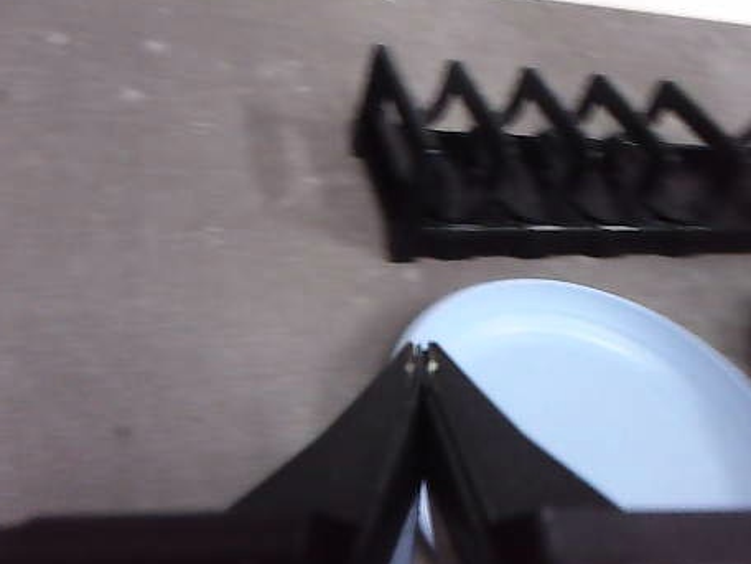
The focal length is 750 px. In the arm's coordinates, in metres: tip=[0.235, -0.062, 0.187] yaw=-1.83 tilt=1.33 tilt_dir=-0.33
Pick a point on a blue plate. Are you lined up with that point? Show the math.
Blue plate: at (623, 398)
Where the gripper would land if it went straight down: below the image
Offset right in the image ≈ 0.152 m
Offset up in the image ≈ 0.169 m
Image right, in the arm's axes = (cos(yaw), sin(yaw)) = (cos(-1.83), sin(-1.83)) = (-0.256, -0.967)
Image up, in the arm's axes = (-sin(yaw), cos(yaw)) = (0.967, -0.256)
Move = offset right × image right + offset up × image up = 0.152 × (-0.256, -0.967) + 0.169 × (0.967, -0.256) = (0.125, -0.190) m
Goal = tip + move = (0.235, -0.062) + (0.125, -0.190) = (0.360, -0.252) m
Distance to move = √(0.125² + (-0.190)²) = 0.227 m
Lined up (within 0.02 m)? 0.227 ≥ 0.02, so no
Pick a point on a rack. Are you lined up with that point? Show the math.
Rack: at (623, 173)
Where the gripper would land if it went straight down: below the image
Offset right in the image ≈ 0.176 m
Offset up in the image ≈ 0.337 m
Image right, in the arm's axes = (cos(yaw), sin(yaw)) = (cos(-1.83), sin(-1.83)) = (-0.256, -0.967)
Image up, in the arm's axes = (-sin(yaw), cos(yaw)) = (0.967, -0.256)
Move = offset right × image right + offset up × image up = 0.176 × (-0.256, -0.967) + 0.337 × (0.967, -0.256) = (0.281, -0.256) m
Goal = tip + move = (0.235, -0.062) + (0.281, -0.256) = (0.516, -0.318) m
Distance to move = √(0.281² + (-0.256)²) = 0.380 m
Lined up (within 0.02 m)? 0.380 ≥ 0.02, so no
